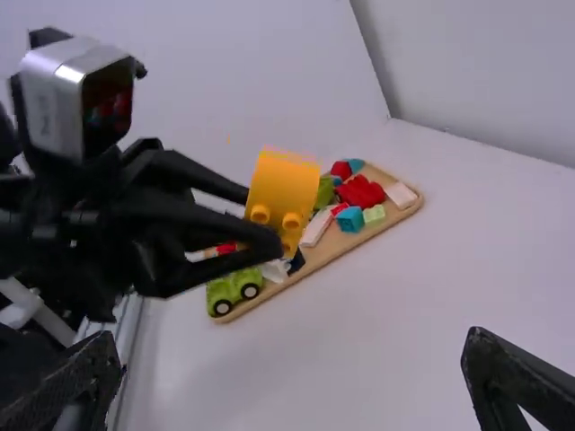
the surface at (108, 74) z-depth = 149 millimeters
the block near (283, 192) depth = 171 millimeters
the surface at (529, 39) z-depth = 448 millimeters
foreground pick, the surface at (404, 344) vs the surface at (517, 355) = The surface at (517, 355)
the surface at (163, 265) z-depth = 193 millimeters
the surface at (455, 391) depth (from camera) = 302 millimeters
